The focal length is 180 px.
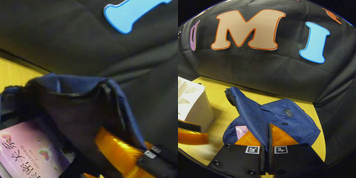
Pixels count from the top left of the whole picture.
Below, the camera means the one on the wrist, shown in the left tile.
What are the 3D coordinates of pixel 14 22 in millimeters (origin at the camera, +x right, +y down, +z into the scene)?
(-183, -204, 393)

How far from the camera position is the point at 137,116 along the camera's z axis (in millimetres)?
691

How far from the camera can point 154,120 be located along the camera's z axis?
688mm

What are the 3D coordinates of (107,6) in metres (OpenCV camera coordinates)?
(0.070, -0.265, 0.441)

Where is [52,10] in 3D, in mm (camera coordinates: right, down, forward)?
(-77, -231, 393)

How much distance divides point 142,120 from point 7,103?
545 mm

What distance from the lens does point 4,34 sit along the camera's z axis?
0.42 m

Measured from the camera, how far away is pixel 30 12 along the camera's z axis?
380 mm

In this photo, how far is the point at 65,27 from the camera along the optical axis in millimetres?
467

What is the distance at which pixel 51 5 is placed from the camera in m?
0.38

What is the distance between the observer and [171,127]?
71.7 centimetres

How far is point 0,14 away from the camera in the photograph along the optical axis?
0.36 meters

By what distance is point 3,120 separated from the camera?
343 millimetres
